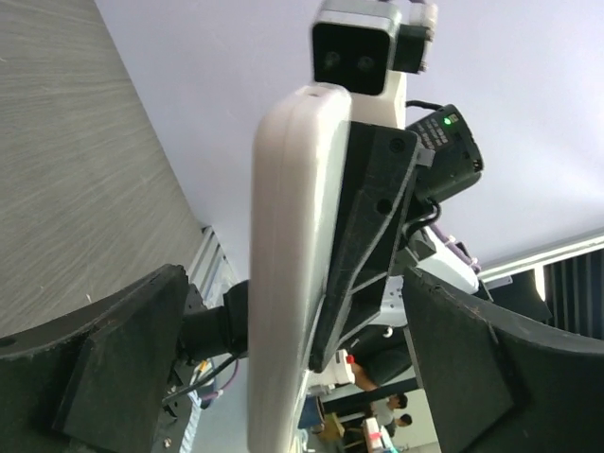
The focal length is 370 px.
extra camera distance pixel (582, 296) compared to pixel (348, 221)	2.862 m
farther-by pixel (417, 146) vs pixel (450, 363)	0.078 m
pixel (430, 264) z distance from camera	0.382 m
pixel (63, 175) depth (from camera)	0.370 m
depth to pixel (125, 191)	0.480 m
